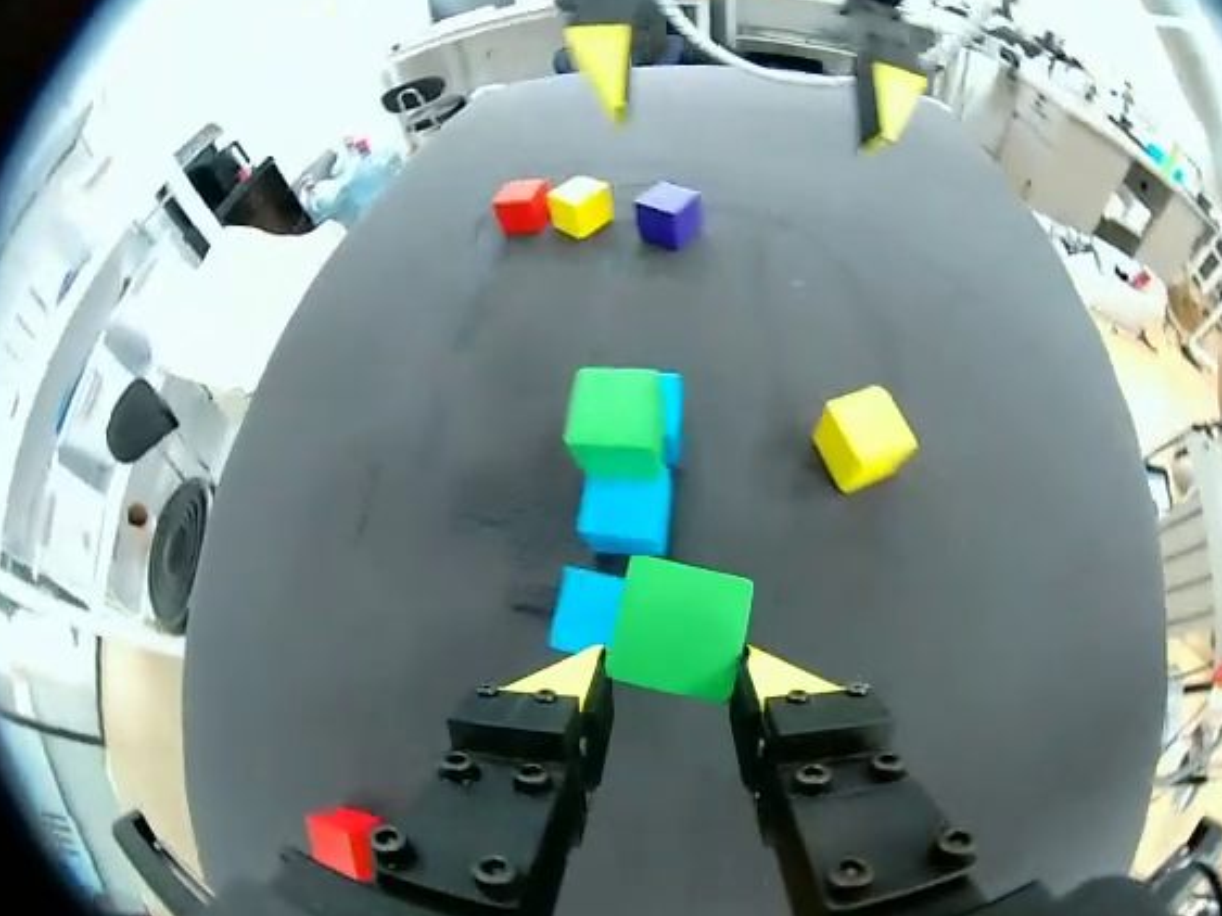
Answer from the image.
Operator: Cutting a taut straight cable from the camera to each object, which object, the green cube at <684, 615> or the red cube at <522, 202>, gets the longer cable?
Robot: The red cube
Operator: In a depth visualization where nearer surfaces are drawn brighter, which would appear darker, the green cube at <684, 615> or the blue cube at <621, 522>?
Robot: The blue cube
